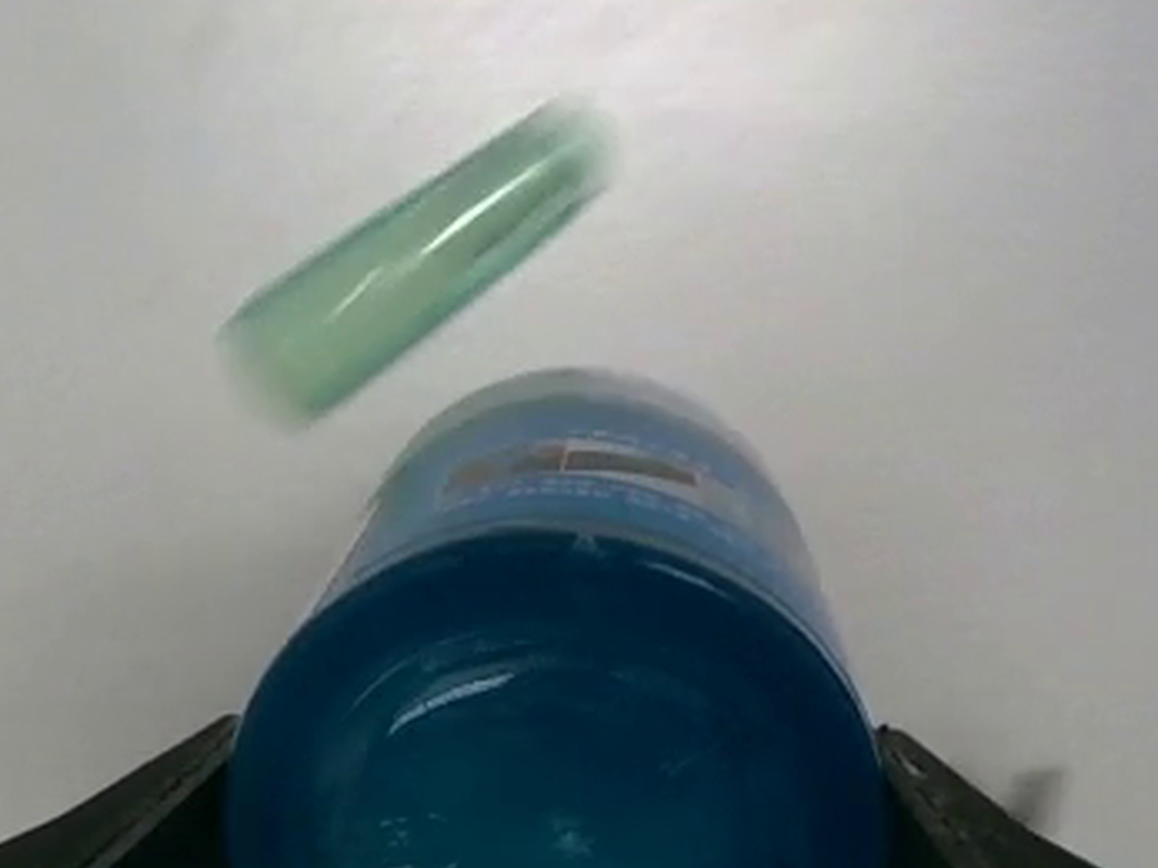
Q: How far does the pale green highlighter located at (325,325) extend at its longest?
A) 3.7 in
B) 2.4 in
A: A
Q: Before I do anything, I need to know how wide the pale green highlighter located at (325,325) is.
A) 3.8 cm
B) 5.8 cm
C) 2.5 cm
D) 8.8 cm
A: C
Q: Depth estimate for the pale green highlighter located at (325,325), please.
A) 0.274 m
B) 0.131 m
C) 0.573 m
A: A
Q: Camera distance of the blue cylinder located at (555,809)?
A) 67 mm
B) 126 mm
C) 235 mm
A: B
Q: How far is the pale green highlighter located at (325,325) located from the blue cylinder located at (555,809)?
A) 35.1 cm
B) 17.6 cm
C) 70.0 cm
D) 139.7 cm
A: B
